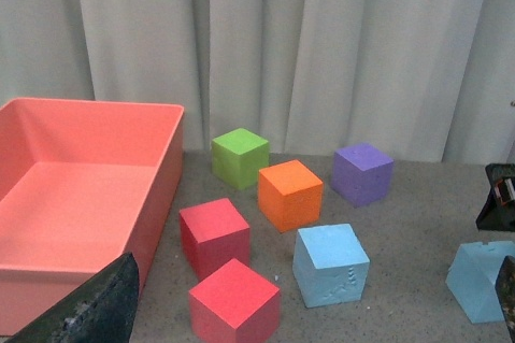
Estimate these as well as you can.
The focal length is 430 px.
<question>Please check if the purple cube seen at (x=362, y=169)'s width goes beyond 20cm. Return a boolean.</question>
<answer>False</answer>
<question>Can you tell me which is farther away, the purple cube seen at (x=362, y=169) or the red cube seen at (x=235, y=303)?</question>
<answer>The purple cube</answer>
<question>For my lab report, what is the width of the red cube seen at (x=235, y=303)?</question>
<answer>8.4cm</answer>
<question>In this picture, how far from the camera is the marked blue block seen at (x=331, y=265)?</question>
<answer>42.2cm</answer>
